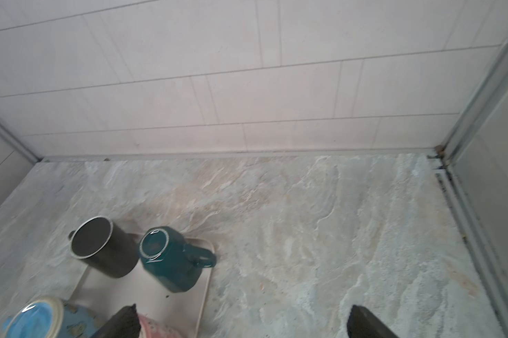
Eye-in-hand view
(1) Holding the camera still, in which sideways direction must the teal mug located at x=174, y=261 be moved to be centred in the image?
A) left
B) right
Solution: B
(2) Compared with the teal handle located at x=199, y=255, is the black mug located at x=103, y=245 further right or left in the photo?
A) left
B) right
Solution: A
